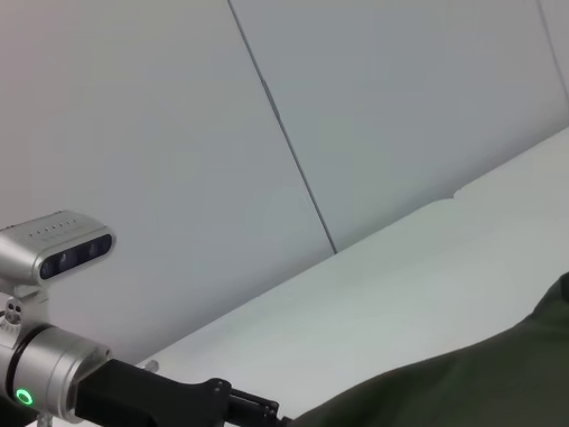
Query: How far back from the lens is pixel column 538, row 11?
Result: about 89.8 centimeters
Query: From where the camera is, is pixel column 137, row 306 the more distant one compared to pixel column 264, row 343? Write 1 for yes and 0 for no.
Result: 1
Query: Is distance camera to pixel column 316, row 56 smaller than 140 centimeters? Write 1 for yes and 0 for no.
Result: 1
